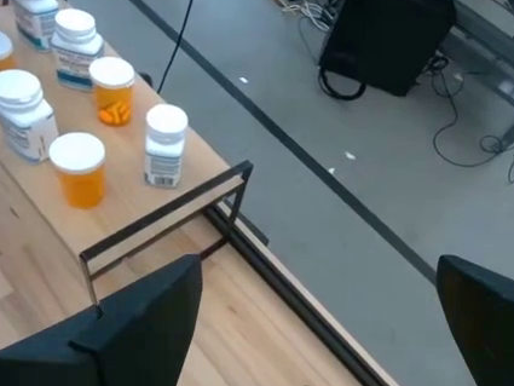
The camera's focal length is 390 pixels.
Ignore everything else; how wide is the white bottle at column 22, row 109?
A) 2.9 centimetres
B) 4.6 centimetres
B
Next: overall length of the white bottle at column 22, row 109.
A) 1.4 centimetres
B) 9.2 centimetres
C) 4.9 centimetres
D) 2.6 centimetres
B
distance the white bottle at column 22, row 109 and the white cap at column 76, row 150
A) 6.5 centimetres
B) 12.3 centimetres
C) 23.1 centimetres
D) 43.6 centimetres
A
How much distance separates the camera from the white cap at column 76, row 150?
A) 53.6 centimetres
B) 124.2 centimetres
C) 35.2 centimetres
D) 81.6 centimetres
C
